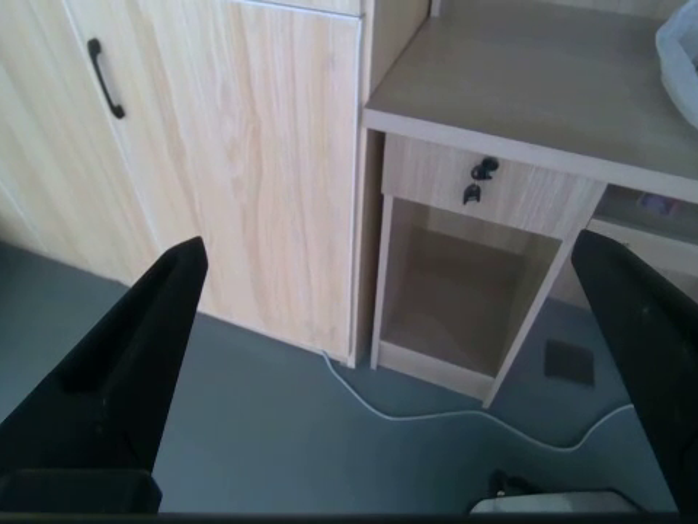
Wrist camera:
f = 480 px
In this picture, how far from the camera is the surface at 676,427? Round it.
0.09 meters
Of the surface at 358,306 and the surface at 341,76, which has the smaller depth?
The surface at 341,76
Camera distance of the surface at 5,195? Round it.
1.02 meters
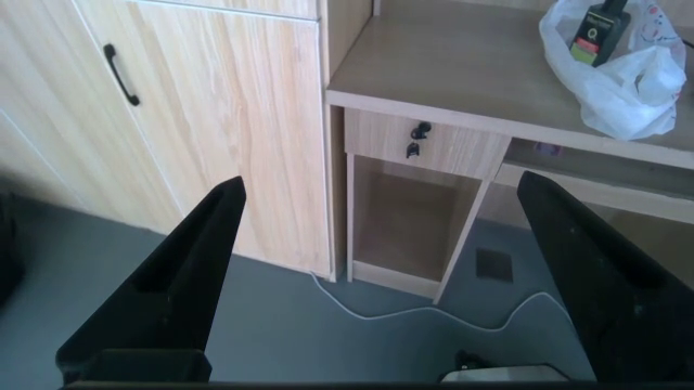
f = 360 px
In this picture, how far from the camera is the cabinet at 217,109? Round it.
0.65 meters
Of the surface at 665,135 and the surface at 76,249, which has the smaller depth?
The surface at 665,135
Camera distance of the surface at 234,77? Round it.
0.59 meters
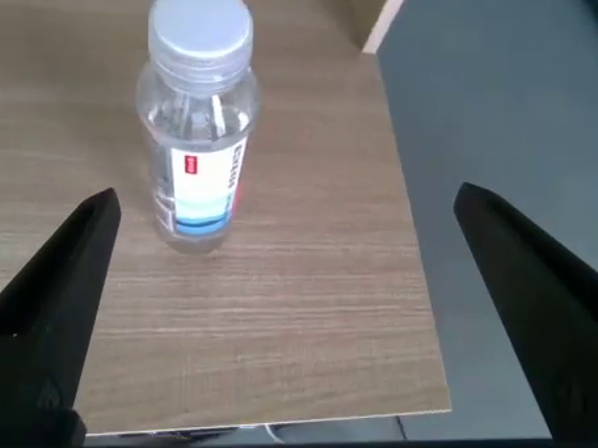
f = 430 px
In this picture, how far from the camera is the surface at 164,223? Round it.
0.30 meters
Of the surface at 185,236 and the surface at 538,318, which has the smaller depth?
The surface at 538,318
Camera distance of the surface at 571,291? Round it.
0.09 meters
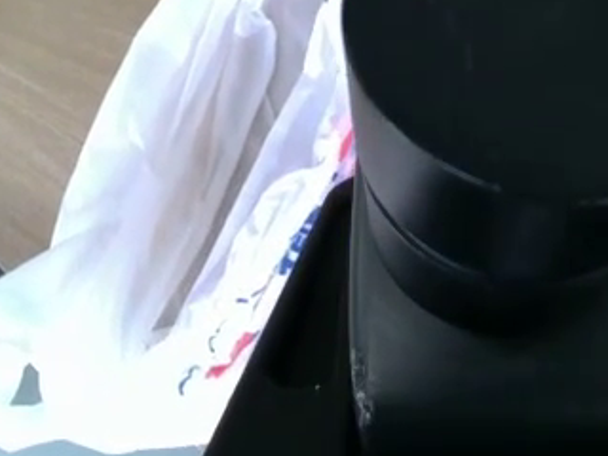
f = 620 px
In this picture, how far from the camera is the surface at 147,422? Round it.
0.32 meters
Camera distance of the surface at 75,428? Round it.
0.31 meters
